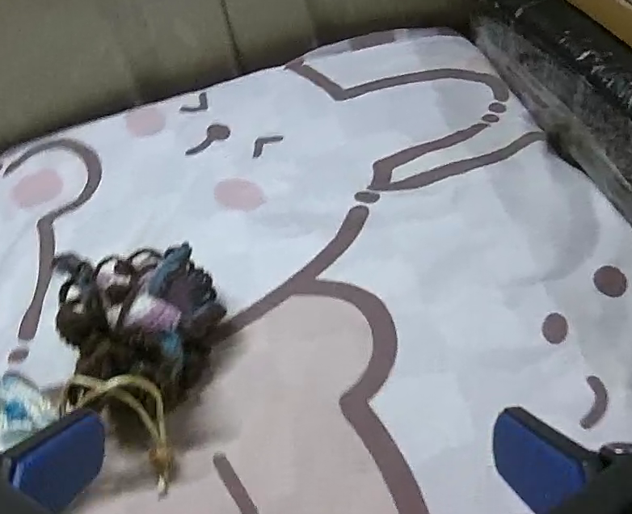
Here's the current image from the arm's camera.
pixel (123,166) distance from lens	43 cm.
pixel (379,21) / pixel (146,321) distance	36 cm.
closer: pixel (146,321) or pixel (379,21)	Pixel (146,321).
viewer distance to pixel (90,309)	25 cm.
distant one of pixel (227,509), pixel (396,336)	Pixel (396,336).
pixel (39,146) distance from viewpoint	47 cm.
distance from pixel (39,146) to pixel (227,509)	36 cm.
